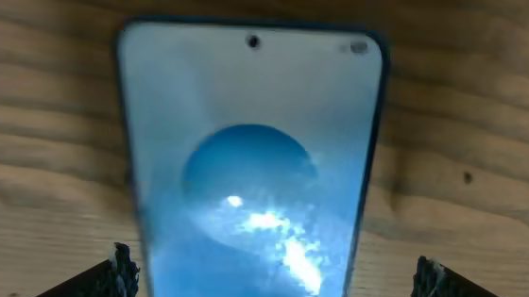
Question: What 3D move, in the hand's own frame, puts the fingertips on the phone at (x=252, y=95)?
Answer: Left by 0.6 centimetres, up by 5.3 centimetres, forward by 1.6 centimetres

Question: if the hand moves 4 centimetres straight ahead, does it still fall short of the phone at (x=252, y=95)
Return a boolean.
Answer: False

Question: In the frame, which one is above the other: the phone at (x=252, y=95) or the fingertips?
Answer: The phone at (x=252, y=95)

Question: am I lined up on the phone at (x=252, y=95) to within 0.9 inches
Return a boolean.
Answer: False

